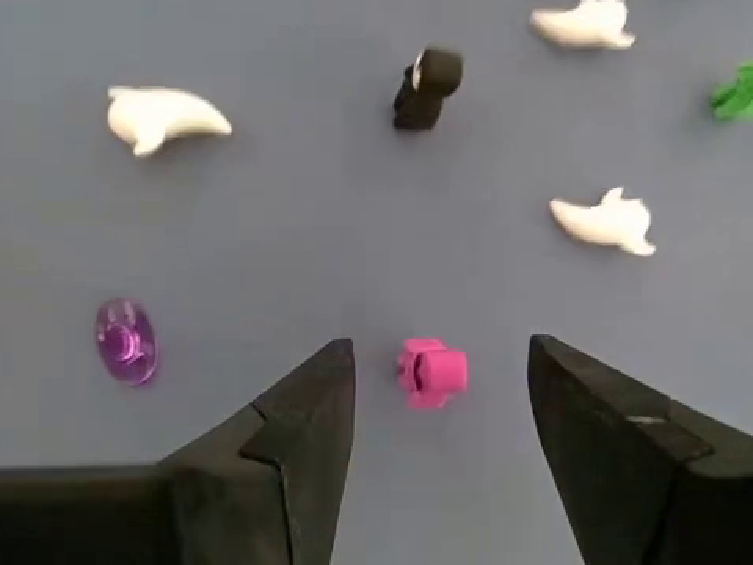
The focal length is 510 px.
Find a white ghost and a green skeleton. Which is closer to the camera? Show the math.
White ghost: at (156, 115), depth ≈ 14.0 cm
Green skeleton: at (747, 99), depth ≈ 18.1 cm
Comparison: 14.0 < 18.1
Closer to the camera: white ghost
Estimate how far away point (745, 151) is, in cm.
19.5
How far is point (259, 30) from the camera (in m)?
0.160
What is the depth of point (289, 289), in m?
0.151
